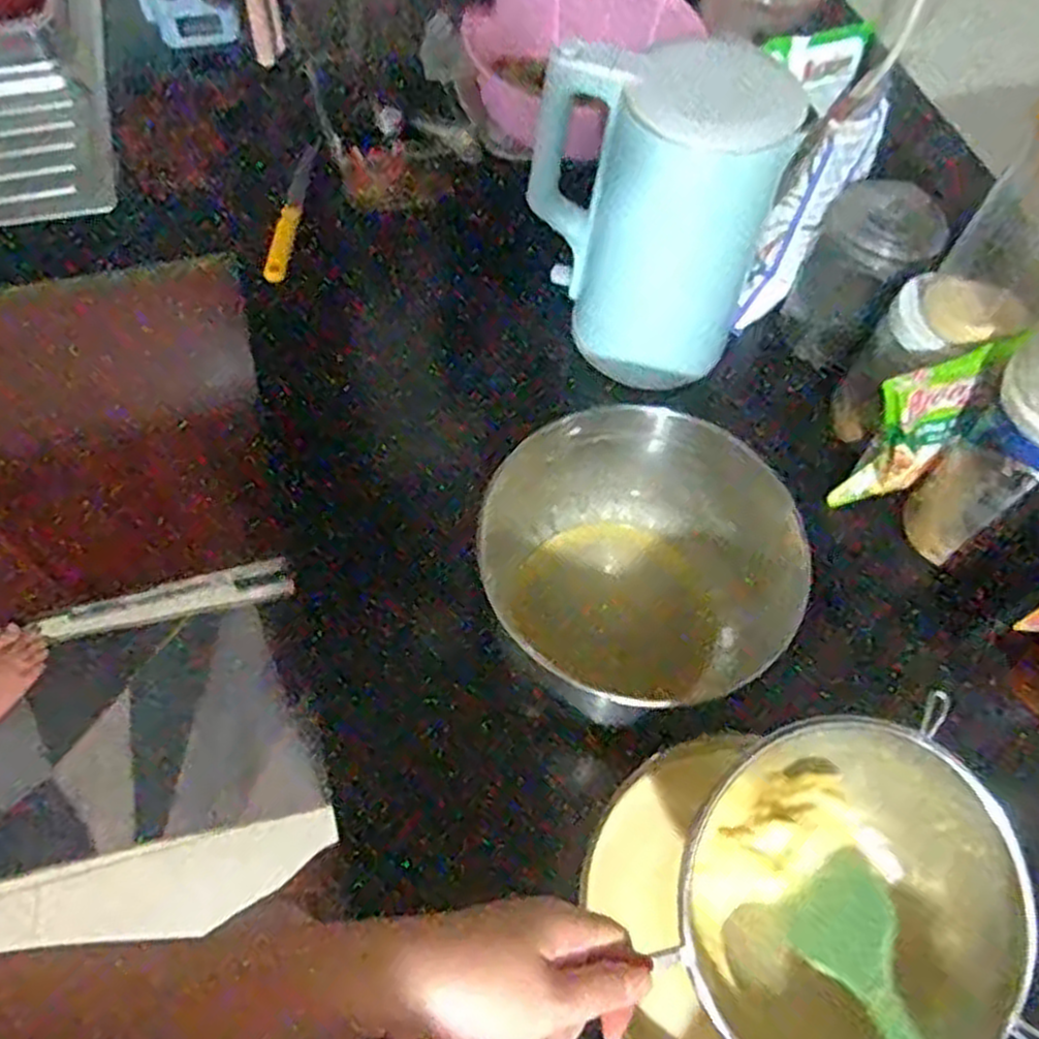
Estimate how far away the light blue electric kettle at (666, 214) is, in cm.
69.6
